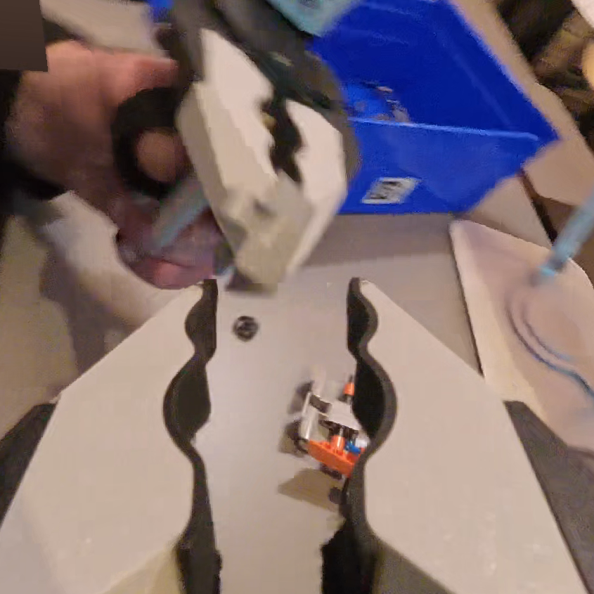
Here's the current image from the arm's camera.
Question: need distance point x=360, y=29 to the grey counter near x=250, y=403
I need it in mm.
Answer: Roughly 414 mm in a straight line.

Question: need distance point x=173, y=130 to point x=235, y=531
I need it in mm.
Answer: Roughly 197 mm in a straight line.

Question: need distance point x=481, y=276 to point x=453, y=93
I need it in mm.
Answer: Roughly 198 mm in a straight line.

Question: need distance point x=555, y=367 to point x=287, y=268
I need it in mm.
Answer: Roughly 392 mm in a straight line.

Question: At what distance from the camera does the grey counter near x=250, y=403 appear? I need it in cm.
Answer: Somewhere near 33.4 cm.

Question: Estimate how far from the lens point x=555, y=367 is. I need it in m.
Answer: Close to 0.472 m.

